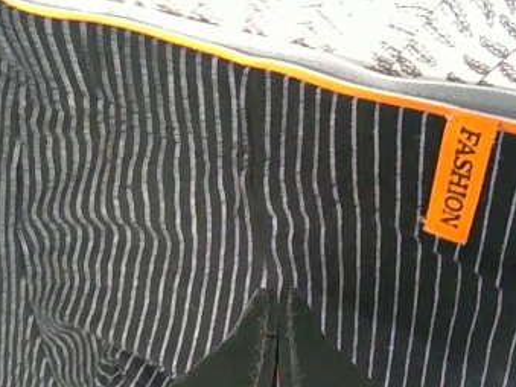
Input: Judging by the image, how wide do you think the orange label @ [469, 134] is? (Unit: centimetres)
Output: 1.0 cm
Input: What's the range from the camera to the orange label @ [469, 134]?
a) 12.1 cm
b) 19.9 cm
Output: a) 12.1 cm
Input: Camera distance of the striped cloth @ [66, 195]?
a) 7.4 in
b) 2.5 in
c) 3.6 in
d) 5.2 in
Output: a) 7.4 in
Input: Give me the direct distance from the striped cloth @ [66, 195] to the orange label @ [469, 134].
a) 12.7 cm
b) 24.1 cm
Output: a) 12.7 cm
